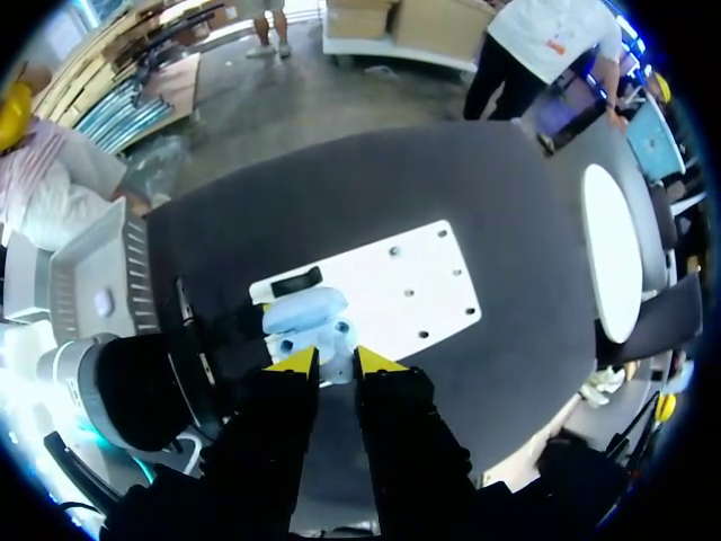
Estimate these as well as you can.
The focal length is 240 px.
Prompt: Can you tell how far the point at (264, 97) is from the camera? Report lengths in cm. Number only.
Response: 116.2

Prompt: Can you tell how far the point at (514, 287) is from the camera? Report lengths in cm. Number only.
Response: 32.5

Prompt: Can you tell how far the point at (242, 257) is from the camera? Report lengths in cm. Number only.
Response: 30.7

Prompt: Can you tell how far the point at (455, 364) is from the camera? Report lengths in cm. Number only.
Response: 30.0

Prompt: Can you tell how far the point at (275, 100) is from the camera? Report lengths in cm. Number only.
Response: 115.6

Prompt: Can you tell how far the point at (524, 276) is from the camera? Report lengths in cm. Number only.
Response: 33.0

